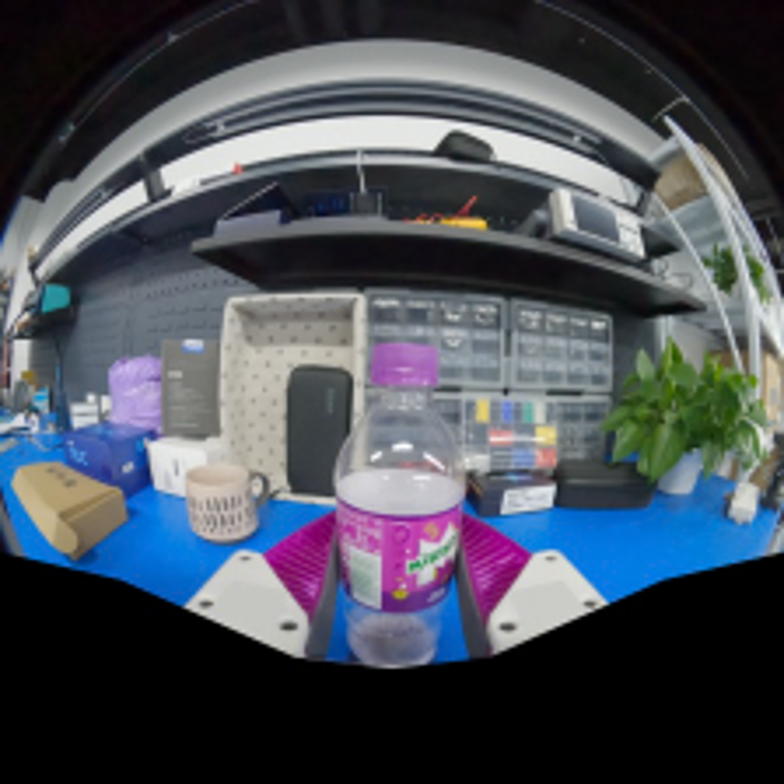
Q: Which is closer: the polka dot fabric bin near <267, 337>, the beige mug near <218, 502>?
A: the beige mug
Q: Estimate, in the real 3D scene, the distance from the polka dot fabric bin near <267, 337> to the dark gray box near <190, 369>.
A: 17.2 cm
